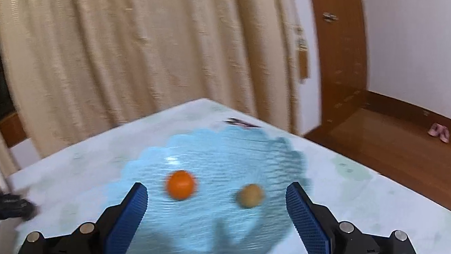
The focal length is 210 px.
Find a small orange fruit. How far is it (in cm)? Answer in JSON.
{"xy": [180, 183], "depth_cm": 23.7}
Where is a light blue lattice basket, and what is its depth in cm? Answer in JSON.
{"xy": [202, 235], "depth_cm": 19.6}
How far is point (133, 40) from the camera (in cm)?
61.4
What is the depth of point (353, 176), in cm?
21.8
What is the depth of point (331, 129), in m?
1.60
